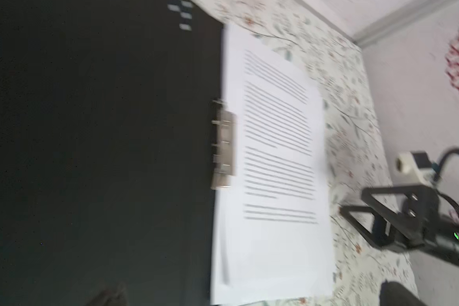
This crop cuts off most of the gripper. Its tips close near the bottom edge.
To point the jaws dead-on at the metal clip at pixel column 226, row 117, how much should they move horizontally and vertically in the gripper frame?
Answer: 33 mm to the left, then 23 mm down.
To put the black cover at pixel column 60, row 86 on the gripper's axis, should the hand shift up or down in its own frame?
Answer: Up.
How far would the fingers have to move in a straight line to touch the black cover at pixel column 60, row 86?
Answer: 201 mm.
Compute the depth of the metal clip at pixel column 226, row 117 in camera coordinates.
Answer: 309 mm.
